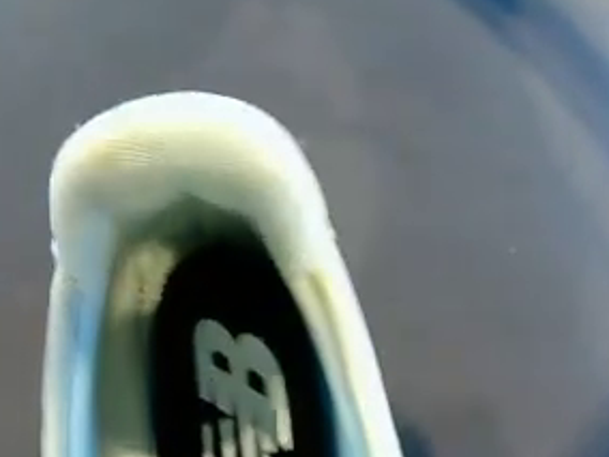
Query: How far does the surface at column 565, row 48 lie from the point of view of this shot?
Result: The surface at column 565, row 48 sits about 291 millimeters away.
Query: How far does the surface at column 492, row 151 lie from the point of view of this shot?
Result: The surface at column 492, row 151 sits about 231 millimeters away.
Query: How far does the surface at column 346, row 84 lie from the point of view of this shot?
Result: The surface at column 346, row 84 sits about 227 millimeters away.
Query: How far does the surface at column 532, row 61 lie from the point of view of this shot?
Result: The surface at column 532, row 61 sits about 272 millimeters away.
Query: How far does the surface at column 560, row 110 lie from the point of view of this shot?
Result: The surface at column 560, row 110 sits about 260 millimeters away.
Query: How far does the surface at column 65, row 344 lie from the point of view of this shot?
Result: The surface at column 65, row 344 sits about 82 millimeters away.
